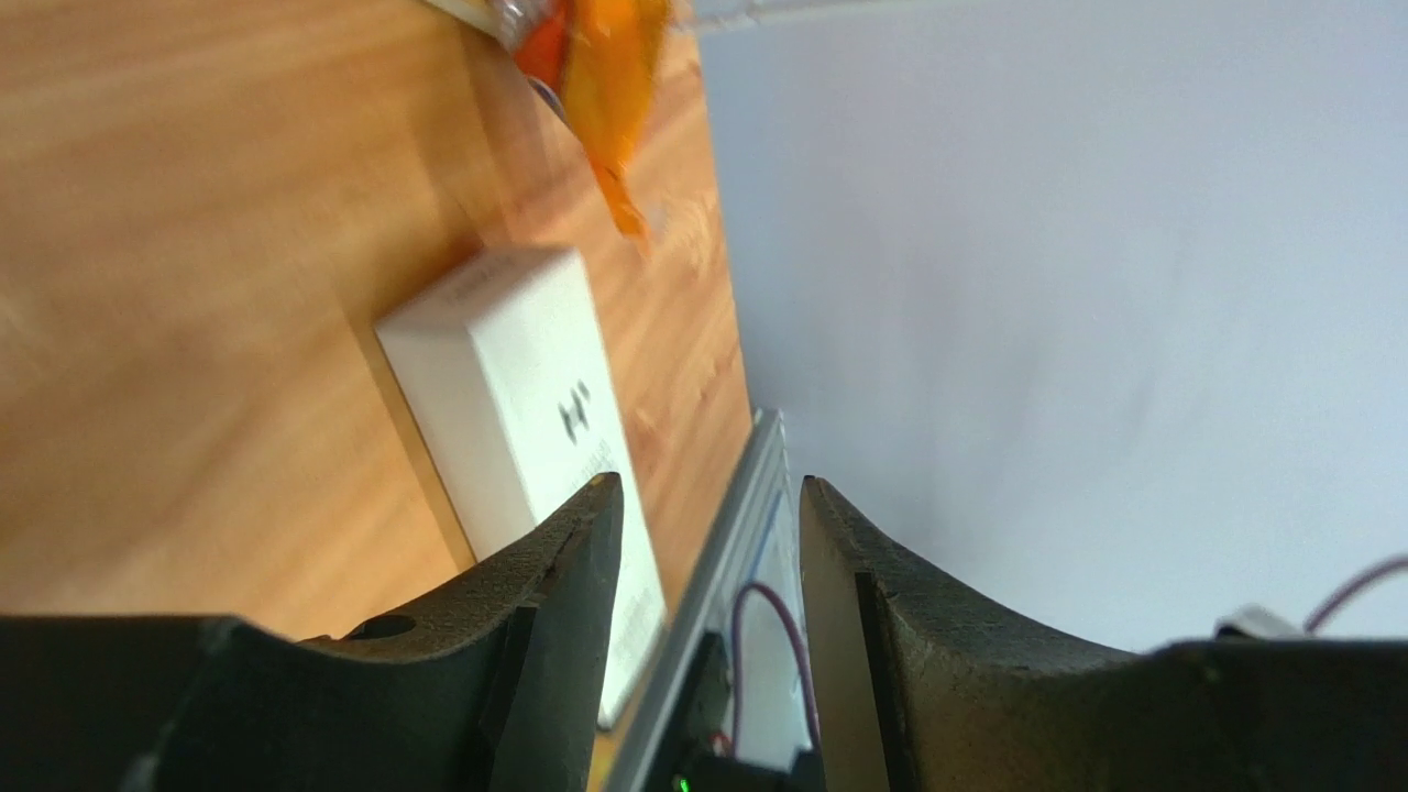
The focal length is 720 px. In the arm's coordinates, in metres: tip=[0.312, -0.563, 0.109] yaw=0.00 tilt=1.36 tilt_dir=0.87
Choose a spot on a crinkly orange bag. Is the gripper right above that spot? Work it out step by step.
Crinkly orange bag: at (584, 42)
Going straight down, the gripper lands at: (341, 469)
Gap right in the image ~ 0.034 m
Gap up in the image ~ 0.116 m
Image right, in the arm's axes = (cos(yaw), sin(yaw)) = (cos(0.00), sin(0.00)) = (1.000, 0.000)
Image up, in the arm's axes = (-sin(yaw), cos(yaw)) = (0.000, 1.000)
Move = gap right * image right + gap up * image up = 0.034 * (1.000, 0.000) + 0.116 * (0.000, 1.000) = (0.034, 0.116) m
Goal = tip + move = (0.312, -0.563) + (0.034, 0.116) = (0.346, -0.447) m
Length of the move = sqrt(0.034**2 + 0.116**2) = 0.121 m
Lined up (within 0.02 m)? 0.121 >= 0.02, so no
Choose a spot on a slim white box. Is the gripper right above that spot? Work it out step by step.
Slim white box: at (496, 350)
Going straight down, the gripper lands at: (341, 469)
Gap right in the image ~ 0.016 m
Gap up in the image ~ 0.031 m
Image right, in the arm's axes = (cos(yaw), sin(yaw)) = (cos(0.00), sin(0.00)) = (1.000, 0.000)
Image up, in the arm's axes = (-sin(yaw), cos(yaw)) = (0.000, 1.000)
Move = gap right * image right + gap up * image up = 0.016 * (1.000, 0.000) + 0.031 * (0.000, 1.000) = (0.016, 0.031) m
Goal = tip + move = (0.312, -0.563) + (0.016, 0.031) = (0.328, -0.532) m
Length of the move = sqrt(0.016**2 + 0.031**2) = 0.035 m
Lined up (within 0.02 m)? 0.035 >= 0.02, so no
